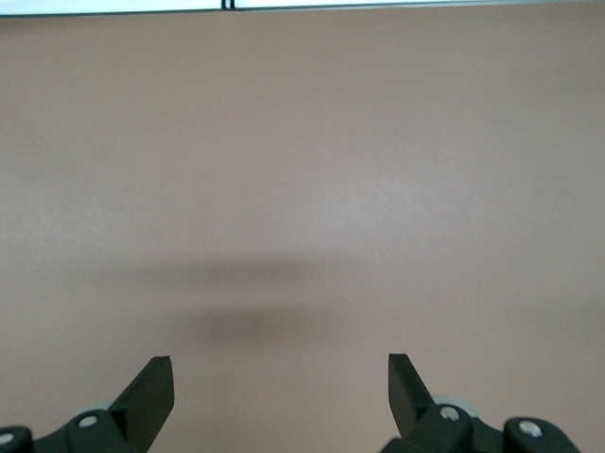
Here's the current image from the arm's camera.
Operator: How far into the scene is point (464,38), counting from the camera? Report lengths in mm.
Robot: 466 mm
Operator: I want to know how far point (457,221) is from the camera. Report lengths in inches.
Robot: 18 in
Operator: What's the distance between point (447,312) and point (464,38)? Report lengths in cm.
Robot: 35 cm
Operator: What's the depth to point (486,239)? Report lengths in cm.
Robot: 45 cm
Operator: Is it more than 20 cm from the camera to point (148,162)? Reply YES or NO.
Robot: YES
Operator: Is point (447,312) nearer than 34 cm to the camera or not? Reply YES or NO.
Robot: NO
